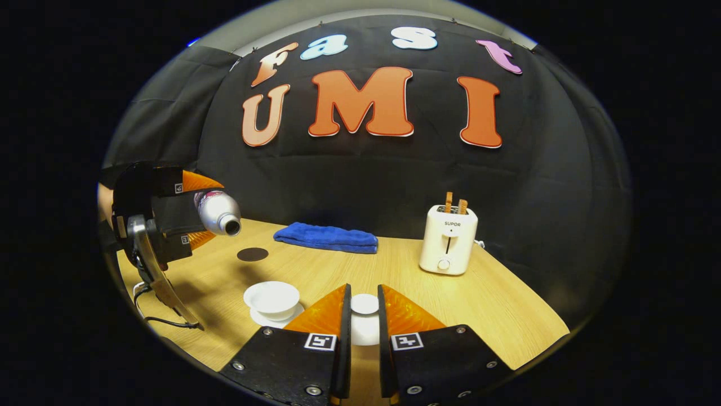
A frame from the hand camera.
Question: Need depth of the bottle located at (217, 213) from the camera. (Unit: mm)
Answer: 173

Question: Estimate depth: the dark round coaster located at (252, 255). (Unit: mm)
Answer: 438

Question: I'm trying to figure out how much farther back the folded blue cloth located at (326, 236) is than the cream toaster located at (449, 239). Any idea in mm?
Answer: 243

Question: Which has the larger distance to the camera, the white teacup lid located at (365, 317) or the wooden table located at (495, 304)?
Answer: wooden table

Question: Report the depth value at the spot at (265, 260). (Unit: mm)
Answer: 423

